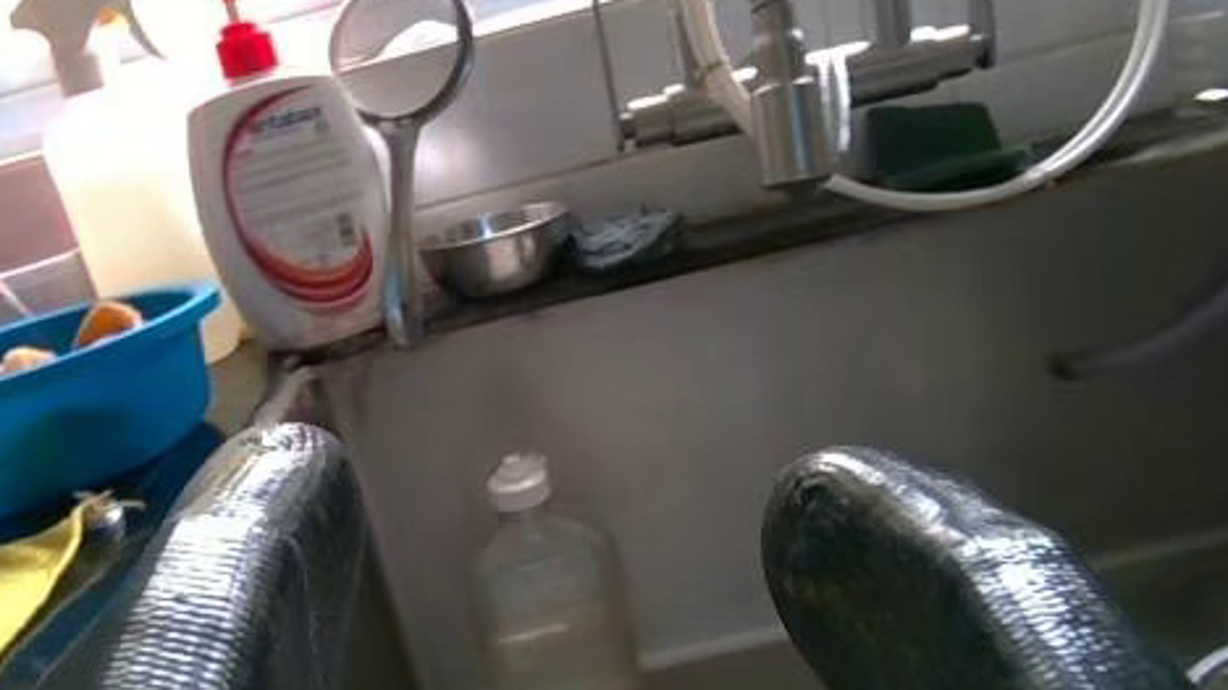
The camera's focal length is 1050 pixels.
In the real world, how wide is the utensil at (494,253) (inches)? 2.8 inches.
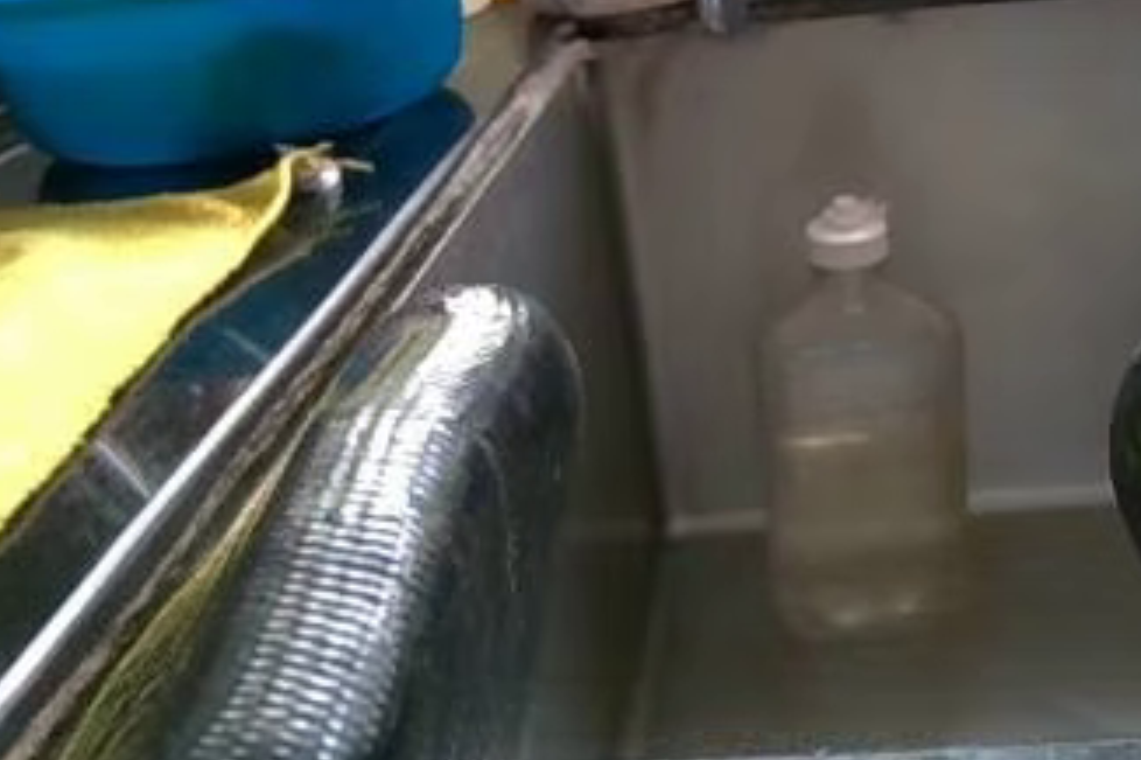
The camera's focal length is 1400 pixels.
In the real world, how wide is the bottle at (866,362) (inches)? 3.0 inches.
